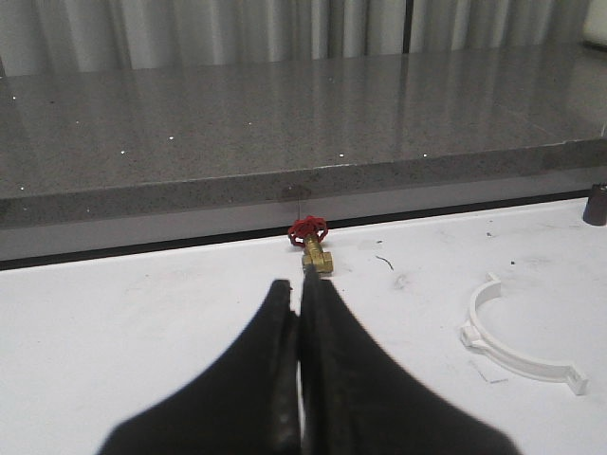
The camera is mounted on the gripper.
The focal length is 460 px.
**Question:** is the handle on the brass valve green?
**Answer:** no, the handle on the valve is red.

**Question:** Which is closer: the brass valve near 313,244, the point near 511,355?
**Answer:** The point near 511,355

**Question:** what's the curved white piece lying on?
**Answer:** it's lying on the white surface.

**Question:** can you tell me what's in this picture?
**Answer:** a white surface holds a small brass valve with a red handle, a curved white piece and a small dark object at the right edge, with a speckled dark counter behind and a blurry dark gripper in front.

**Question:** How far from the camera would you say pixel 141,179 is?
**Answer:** 0.573 m

